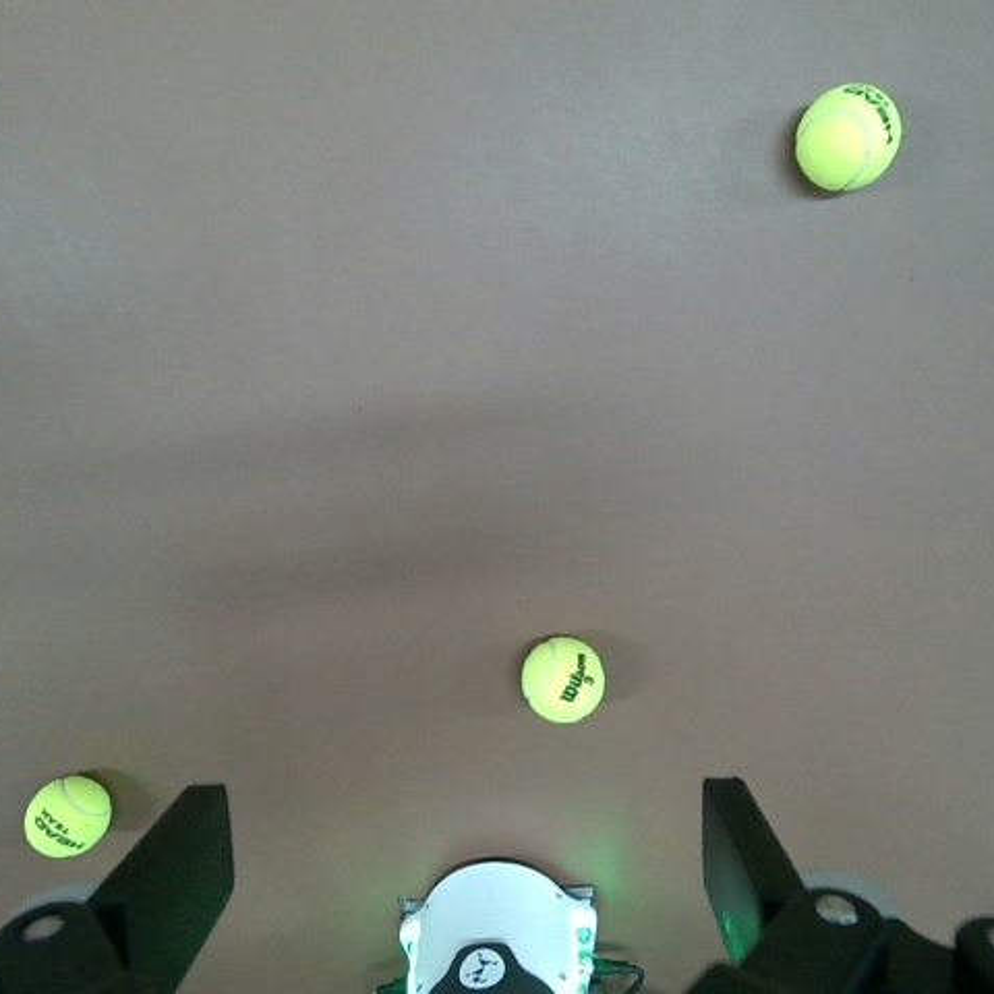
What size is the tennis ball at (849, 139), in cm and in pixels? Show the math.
True size ≈ 6.6 cm
Opposite edges: (826, 94), (871, 183)
Apparent size = √((871 - 826)² + (183 - 94)²) = 100 px
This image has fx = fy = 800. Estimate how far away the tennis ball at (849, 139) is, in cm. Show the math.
Distance from the camera = focal length · true size / apparent size = 800 · 6.6 / 100 = 52.8 cm
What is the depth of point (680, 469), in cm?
64.9
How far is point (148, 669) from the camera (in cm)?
70.9
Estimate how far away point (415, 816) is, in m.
0.748
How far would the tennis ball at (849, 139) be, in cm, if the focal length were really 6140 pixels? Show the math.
Distance from the camera = focal length · true size / apparent size = 6140 · 6.6 / 100 = 405.2 cm
